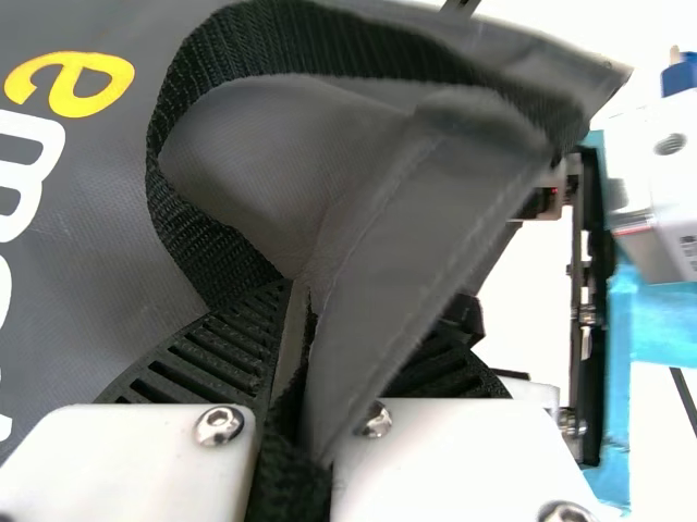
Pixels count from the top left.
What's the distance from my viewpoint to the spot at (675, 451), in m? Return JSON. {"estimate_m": 0.402}
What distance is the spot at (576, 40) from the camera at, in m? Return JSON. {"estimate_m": 0.547}
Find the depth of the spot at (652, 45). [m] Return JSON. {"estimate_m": 0.593}
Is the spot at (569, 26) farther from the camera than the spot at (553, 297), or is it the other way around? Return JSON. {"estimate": "spot at (569, 26)"}
